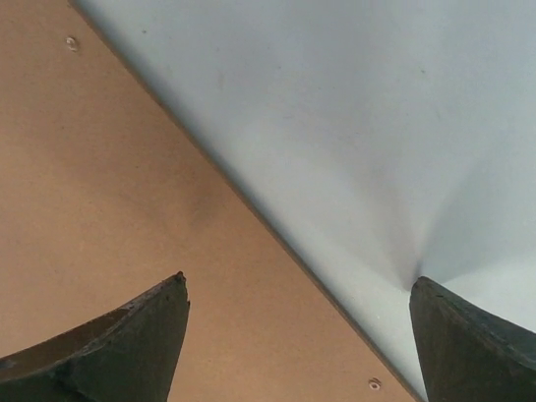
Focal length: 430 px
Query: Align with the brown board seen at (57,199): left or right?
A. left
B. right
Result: A.
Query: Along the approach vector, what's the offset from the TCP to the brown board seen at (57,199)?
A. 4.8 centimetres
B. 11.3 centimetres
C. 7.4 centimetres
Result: A.
